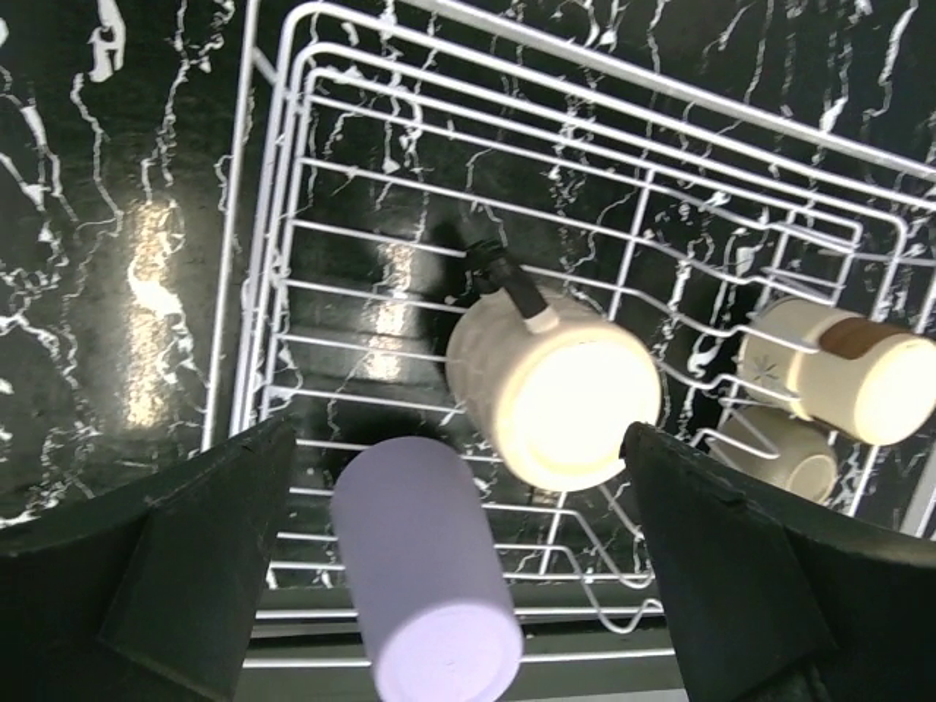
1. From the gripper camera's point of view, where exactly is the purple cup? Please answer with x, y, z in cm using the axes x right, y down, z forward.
(-1.1, 10.5, 21.7)
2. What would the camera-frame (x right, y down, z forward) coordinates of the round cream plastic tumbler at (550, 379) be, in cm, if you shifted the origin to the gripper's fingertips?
(3.7, -0.9, 9.8)
